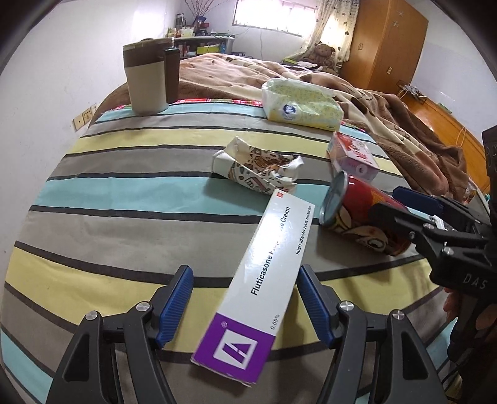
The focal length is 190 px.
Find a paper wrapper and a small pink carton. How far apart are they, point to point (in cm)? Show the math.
Paper wrapper: pixel (264, 171), depth ~ 16.6 cm
Small pink carton: pixel (349, 154), depth ~ 18.6 cm
Difference across the image ~ 10.5 cm
Depth difference = 18.6 - 16.6 = 2.0 cm
Total distance = sqrt(difference across the image**2 + depth difference**2) = sqrt(10.5**2 + 2.0**2) = 10.7 cm
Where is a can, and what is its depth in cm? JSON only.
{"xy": [349, 198], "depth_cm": 12.6}
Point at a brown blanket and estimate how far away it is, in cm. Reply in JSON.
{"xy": [399, 142], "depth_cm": 53.6}
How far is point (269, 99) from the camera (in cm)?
26.0
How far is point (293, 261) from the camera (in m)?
0.114
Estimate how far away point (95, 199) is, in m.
0.144
